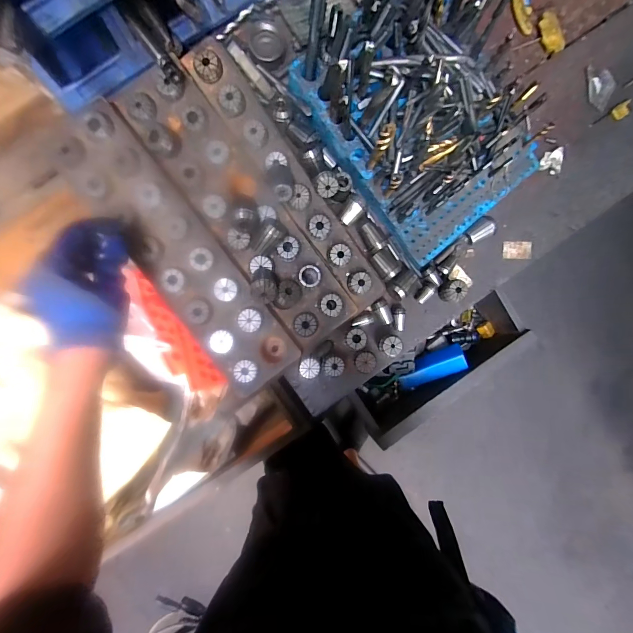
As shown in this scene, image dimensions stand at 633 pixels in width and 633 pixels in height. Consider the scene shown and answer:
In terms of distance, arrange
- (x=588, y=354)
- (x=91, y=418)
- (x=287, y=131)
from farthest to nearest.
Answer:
(x=588, y=354) > (x=287, y=131) > (x=91, y=418)

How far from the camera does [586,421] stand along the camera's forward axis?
1.299 metres

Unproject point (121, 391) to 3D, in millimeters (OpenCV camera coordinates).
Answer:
(-393, 157, 700)

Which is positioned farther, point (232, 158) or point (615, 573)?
point (615, 573)

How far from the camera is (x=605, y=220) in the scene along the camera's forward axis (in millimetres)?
1257

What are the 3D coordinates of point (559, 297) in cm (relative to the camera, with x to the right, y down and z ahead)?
(97.1, -6.6, 138.5)

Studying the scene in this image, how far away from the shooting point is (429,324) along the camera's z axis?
1.671 ft

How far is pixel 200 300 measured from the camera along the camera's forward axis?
0.420 meters

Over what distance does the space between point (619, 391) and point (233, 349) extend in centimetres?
158.9

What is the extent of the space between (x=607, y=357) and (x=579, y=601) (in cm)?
108.0

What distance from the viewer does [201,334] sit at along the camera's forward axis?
0.422 m

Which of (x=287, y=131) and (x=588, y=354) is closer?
(x=287, y=131)

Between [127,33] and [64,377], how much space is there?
404mm

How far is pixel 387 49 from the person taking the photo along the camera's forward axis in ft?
1.428

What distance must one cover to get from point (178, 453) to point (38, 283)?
0.519 meters

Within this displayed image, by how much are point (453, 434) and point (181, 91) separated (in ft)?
4.951

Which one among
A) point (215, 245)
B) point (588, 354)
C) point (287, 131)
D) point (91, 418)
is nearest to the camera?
point (91, 418)

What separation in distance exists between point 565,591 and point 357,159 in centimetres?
194.7

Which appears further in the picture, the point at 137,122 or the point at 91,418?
the point at 137,122

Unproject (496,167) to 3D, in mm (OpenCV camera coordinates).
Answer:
(247, -200, 495)

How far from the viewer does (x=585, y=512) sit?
52.92 inches

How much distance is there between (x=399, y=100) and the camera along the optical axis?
446 mm

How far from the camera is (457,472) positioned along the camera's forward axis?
57.91 inches
